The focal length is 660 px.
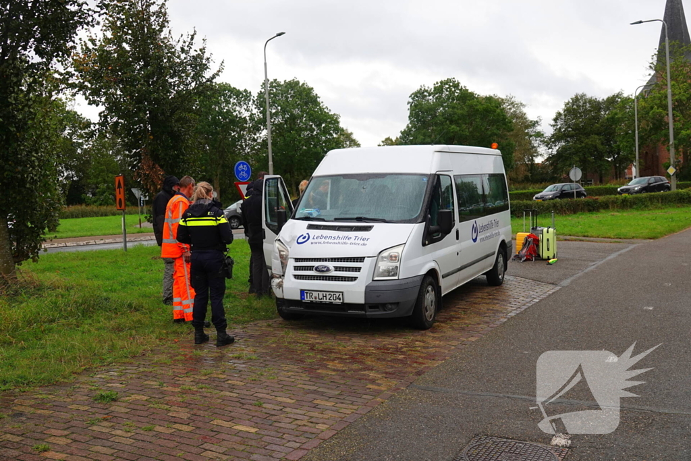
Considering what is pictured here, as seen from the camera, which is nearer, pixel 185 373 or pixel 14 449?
pixel 14 449

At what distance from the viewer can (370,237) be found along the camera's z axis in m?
7.82

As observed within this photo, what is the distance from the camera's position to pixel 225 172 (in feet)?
222

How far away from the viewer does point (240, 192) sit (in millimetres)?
15422

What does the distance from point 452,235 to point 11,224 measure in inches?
281

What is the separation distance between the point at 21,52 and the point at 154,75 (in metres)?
6.45

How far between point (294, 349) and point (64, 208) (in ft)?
21.7

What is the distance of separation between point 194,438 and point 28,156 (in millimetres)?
7337

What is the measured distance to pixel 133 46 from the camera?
54.8 ft

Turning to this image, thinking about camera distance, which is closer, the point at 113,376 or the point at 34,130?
the point at 113,376

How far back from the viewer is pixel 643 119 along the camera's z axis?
147 ft

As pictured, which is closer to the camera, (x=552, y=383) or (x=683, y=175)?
(x=552, y=383)

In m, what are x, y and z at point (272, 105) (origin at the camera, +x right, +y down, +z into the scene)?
(-7.56, -13.00, 68.81)

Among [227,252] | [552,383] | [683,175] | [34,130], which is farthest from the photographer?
[683,175]

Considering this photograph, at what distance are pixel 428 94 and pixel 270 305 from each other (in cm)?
6747

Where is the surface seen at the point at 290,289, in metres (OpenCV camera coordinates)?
(-0.66, 0.72, 7.98)

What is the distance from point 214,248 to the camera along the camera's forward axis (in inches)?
289

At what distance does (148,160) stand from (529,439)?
14.2 m

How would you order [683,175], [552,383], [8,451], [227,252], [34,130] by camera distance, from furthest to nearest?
1. [683,175]
2. [34,130]
3. [227,252]
4. [552,383]
5. [8,451]

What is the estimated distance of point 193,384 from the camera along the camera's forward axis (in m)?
5.99

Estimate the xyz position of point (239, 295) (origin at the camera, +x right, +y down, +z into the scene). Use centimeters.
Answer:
(-174, 106, 1086)

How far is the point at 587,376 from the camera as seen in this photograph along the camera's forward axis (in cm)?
604

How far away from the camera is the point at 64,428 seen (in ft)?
16.1
